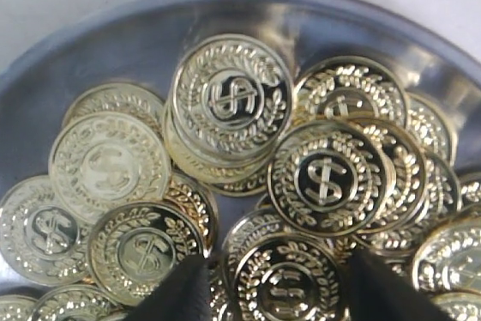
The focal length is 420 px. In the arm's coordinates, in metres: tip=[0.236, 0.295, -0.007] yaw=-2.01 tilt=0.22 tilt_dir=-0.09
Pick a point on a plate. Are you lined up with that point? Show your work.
Plate: pixel (129, 45)
Where the gripper would land: (278, 274)
Offset right in the image ≈ -0.044 m
Offset up in the image ≈ 0.065 m
Image right, in the arm's axes = (cos(yaw), sin(yaw)) = (cos(-2.01), sin(-2.01)) = (-0.425, -0.905)
Image up, in the arm's axes = (-sin(yaw), cos(yaw)) = (0.905, -0.425)
Move = offset right * image right + offset up * image up = -0.044 * (-0.425, -0.905) + 0.065 * (0.905, -0.425) = (0.078, 0.012) m
Target = tip + move = (0.236, 0.295) + (0.078, 0.012) = (0.314, 0.307) m
Distance to move = sqrt(0.078^2 + 0.012^2) = 0.079 m
Lined up (within 0.02 m)? 0.079 >= 0.02, so no
